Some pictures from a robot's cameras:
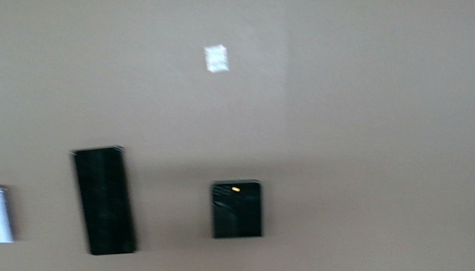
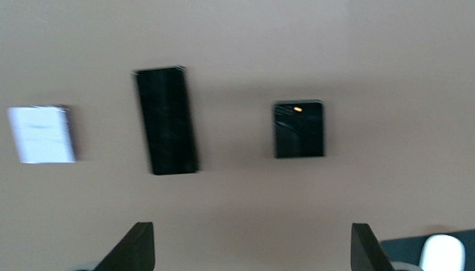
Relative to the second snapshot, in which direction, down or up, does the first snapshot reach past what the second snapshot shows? up
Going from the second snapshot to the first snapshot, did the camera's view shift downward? no
